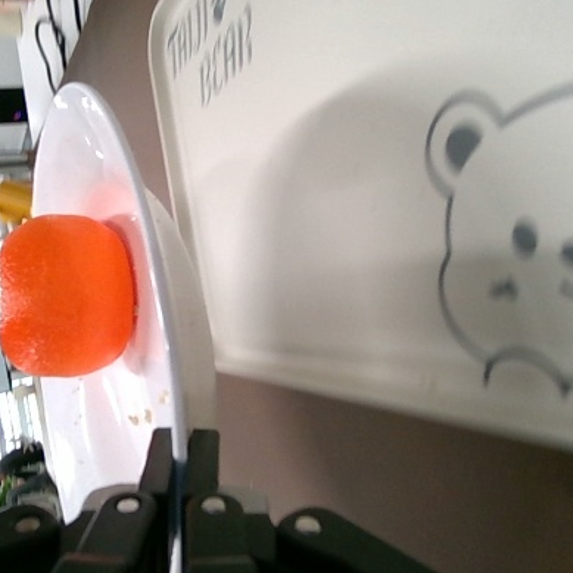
Panning which way, left or right, would bring the cream bear-print tray at pixel <426, 103> through the centre of the view before it exits?
Answer:
right
With pixel columns counted from the left edge, is the orange at pixel <64, 265>'s column minus the centre column positive or negative?
Answer:
negative
